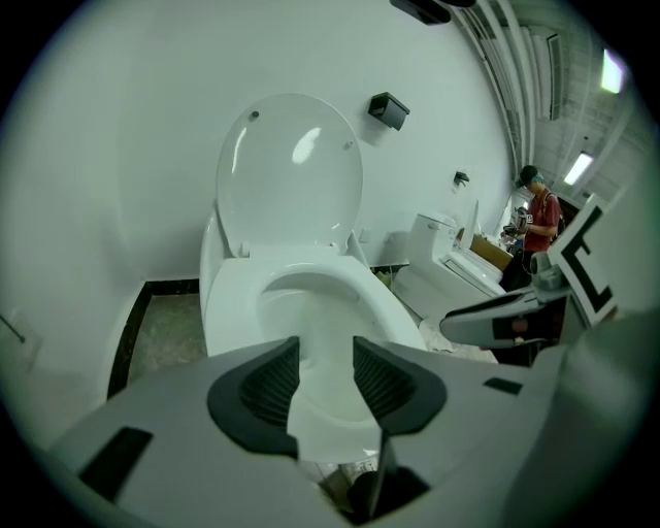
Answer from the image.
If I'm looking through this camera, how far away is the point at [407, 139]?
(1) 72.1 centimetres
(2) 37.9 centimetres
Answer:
1
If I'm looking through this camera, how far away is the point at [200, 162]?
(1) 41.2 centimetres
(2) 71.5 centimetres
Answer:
1
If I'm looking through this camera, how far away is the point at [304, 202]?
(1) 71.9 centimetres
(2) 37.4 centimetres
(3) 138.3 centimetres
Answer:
2
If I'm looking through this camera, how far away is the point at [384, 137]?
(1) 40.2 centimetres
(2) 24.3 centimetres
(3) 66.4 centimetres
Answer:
3
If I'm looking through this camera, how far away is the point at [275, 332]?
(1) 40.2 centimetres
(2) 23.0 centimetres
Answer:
1
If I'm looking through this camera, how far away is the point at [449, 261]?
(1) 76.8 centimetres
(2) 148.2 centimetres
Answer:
1
